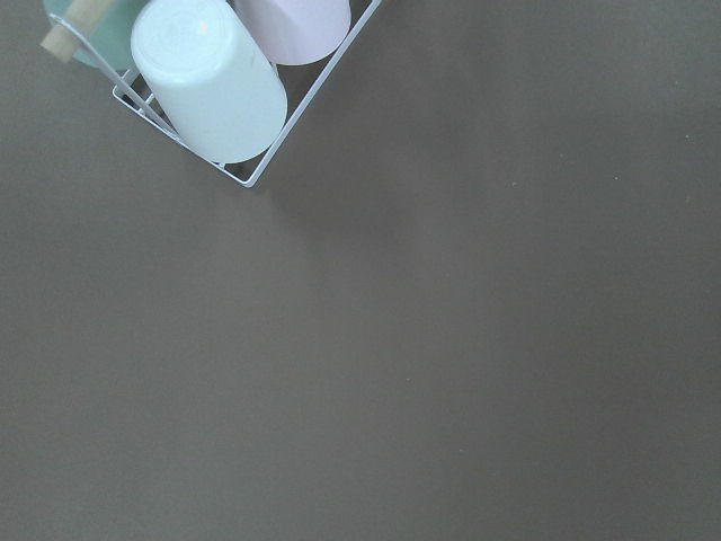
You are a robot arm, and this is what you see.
distance from camera to the surface at 183,173 (centimeters) = 42.6
direct distance the surface at 358,458–the surface at 694,260 (centimeters) = 31.4
the surface at 425,340 to the surface at 183,173 straight line (centimeters) = 23.9
the surface at 425,340 z-depth (centimeters) = 41.9
